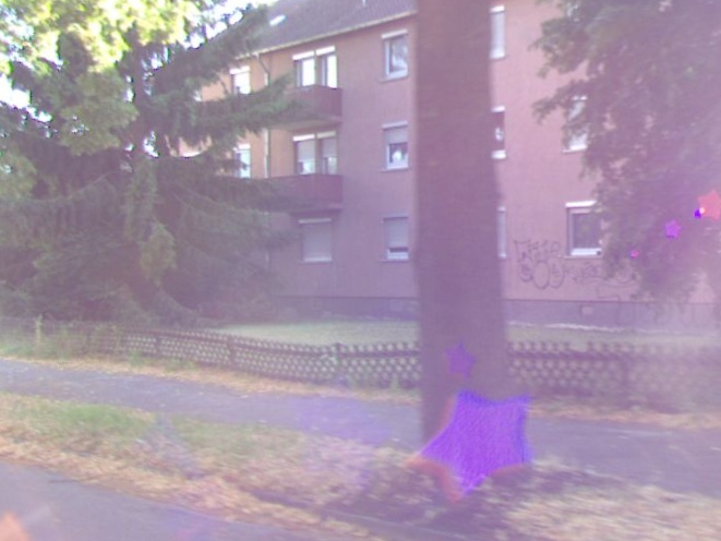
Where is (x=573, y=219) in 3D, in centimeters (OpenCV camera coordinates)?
(562, -130, 2834)

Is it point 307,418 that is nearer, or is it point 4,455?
point 4,455

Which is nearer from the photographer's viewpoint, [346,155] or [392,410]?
[392,410]

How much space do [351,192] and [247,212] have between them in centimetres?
331

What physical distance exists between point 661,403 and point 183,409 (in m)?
6.07

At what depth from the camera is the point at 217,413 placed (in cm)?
1283

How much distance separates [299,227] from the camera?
38160 millimetres

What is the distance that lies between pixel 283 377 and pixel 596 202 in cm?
557

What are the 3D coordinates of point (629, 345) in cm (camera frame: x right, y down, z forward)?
(270, 73, 1065)

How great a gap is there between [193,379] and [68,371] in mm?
3787

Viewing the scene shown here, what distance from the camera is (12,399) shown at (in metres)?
15.1

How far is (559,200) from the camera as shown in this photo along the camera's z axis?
28463 mm

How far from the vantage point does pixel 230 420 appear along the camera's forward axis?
1215 cm

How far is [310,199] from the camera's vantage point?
35.6 m

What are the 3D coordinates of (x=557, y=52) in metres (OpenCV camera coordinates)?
(5.25, -5.66, 28.59)

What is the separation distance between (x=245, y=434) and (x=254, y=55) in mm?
26902

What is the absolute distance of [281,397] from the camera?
14.5 m

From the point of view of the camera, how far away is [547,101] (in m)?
28.9

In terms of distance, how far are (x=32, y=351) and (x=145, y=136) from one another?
1197 cm

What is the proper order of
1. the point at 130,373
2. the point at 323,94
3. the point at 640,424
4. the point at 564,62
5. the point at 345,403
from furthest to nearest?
the point at 323,94, the point at 564,62, the point at 130,373, the point at 345,403, the point at 640,424

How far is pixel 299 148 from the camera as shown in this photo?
3836 cm

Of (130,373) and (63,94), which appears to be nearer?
(130,373)

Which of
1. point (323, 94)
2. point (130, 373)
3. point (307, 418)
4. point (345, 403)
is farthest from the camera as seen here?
point (323, 94)
